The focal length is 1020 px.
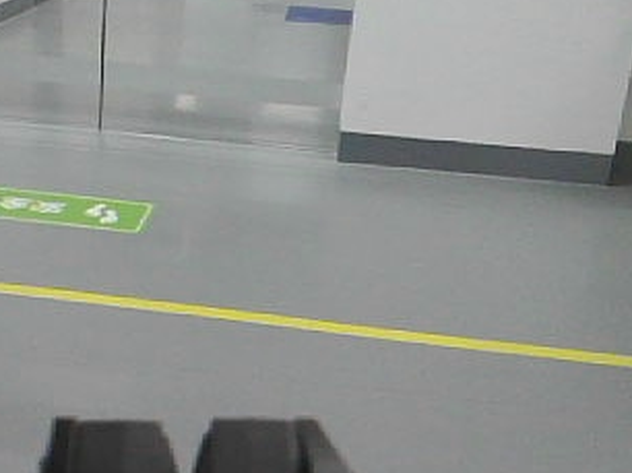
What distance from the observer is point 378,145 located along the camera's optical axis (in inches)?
142.69

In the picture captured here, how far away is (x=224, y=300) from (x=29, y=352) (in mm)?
513

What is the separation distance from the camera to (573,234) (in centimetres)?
309.2

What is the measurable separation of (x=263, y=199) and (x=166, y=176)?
349 mm

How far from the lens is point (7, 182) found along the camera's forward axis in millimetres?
3030

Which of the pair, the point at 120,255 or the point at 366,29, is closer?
the point at 120,255

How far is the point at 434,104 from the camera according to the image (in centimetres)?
357.2

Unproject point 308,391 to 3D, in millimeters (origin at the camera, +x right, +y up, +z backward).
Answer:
(-14, -305, -2030)

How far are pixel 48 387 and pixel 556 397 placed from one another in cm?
100.4

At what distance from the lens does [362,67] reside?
354.1 centimetres

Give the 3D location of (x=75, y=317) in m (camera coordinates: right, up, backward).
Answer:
(-0.527, -0.180, -2.220)

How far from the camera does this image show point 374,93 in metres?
3.570

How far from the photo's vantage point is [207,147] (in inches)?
141.46

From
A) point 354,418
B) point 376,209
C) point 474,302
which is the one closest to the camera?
point 354,418

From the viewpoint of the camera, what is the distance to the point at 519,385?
7.091ft

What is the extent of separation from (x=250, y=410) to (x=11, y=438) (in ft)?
1.456

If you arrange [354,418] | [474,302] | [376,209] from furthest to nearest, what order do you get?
[376,209] > [474,302] > [354,418]

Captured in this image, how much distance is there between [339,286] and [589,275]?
695 millimetres

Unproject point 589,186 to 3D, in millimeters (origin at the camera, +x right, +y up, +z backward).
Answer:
(907, 167, -3590)

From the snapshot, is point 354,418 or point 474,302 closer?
point 354,418

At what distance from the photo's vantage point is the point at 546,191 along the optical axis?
3493 millimetres

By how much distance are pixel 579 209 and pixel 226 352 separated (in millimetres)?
1583

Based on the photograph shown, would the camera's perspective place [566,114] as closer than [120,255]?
No
